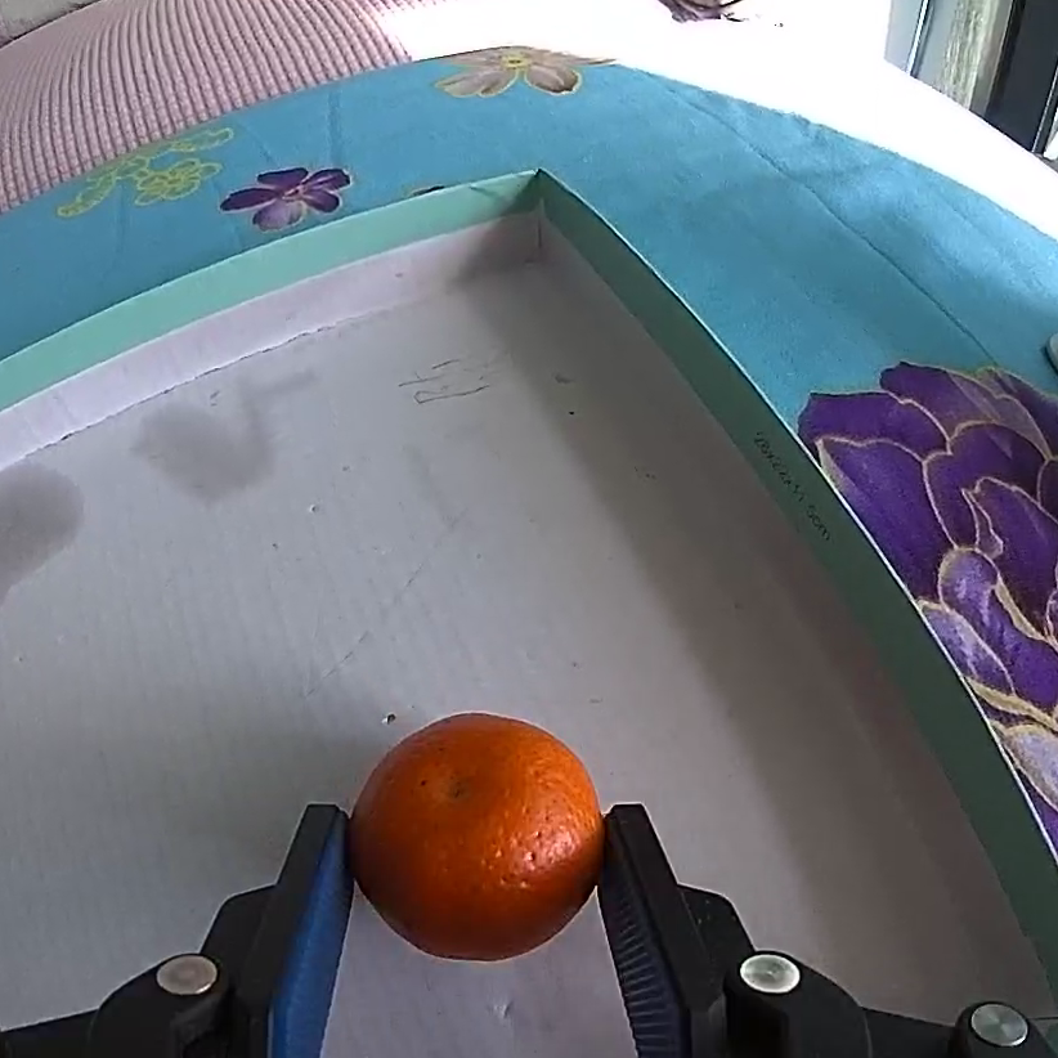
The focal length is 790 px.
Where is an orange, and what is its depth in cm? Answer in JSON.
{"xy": [474, 829], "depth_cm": 10.6}
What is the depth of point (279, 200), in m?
0.249
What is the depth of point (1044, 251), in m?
0.203
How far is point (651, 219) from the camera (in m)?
0.219
